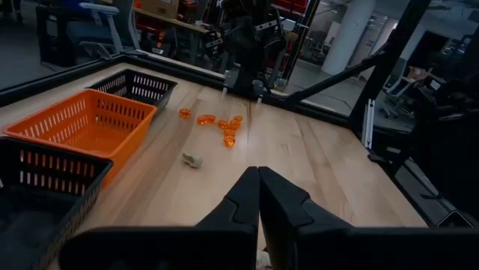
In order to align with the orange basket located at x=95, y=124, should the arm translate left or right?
left
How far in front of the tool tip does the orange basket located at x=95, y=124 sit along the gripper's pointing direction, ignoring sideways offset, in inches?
around 11 in
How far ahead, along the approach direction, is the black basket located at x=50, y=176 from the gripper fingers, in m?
around 0.13 m
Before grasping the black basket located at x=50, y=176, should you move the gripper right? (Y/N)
N
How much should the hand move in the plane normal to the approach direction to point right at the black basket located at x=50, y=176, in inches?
9 in to the left, 3 in down
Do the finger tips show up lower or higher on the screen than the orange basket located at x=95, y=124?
lower
